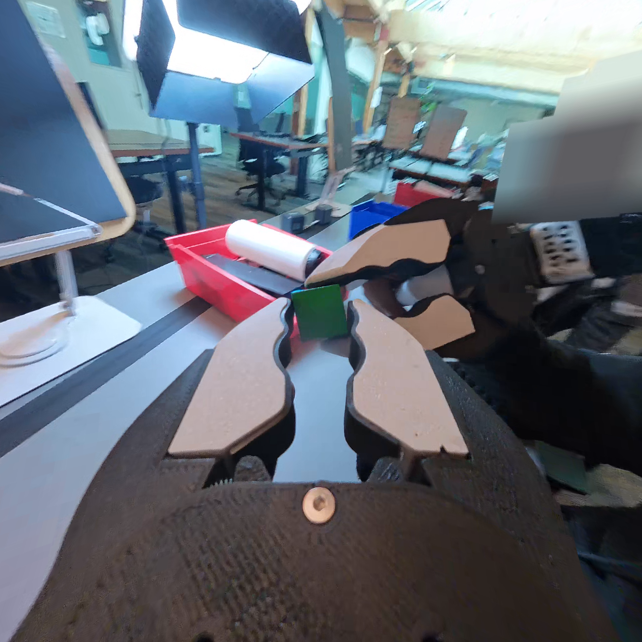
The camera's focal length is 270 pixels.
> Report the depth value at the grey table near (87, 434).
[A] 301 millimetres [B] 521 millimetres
[A] 301 millimetres
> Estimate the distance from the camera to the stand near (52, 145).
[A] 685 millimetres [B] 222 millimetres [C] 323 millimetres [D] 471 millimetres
[C] 323 millimetres
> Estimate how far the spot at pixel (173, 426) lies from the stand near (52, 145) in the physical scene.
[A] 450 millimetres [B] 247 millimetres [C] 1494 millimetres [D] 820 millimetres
[A] 450 millimetres
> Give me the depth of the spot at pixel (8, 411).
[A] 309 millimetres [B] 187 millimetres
[A] 309 millimetres
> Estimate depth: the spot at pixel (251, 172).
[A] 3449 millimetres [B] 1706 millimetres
[A] 3449 millimetres
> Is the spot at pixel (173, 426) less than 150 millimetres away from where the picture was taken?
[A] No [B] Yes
[B] Yes
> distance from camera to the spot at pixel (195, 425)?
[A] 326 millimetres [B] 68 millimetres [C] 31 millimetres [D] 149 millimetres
[B] 68 millimetres
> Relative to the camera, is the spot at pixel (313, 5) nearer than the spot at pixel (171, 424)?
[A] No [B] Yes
[A] No
